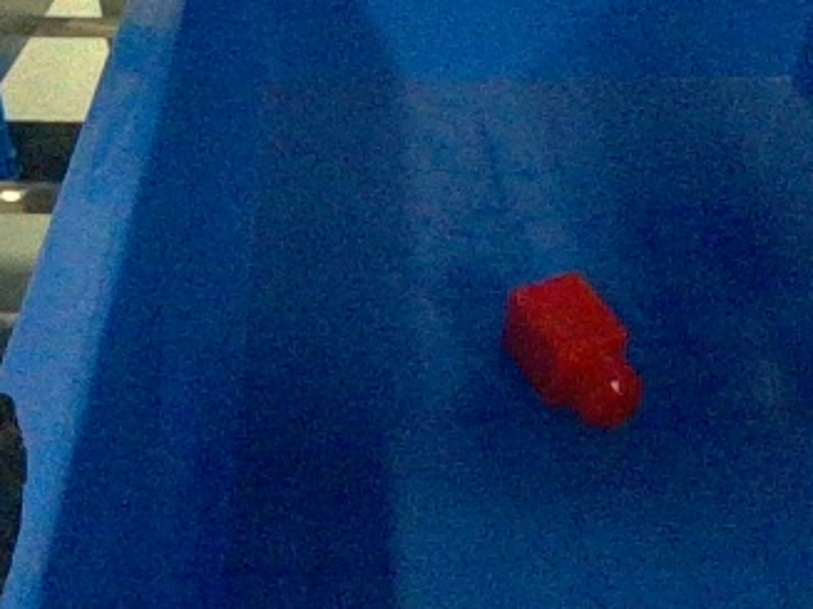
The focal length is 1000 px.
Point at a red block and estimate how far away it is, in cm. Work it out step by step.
Position in the image: (568, 351)
Edges: (530, 285), (622, 423)
Span in pixels = sqrt((622 - 530)^2 + (423 - 285)^2) = 166 px
Actual span ≈ 6.2 cm
Distance from the camera = focal length * actual span / span in pixels = 1000 * 6.2 / 166 = 37.3 cm
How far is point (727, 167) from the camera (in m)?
0.521
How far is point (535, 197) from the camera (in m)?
0.501
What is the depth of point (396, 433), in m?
0.379
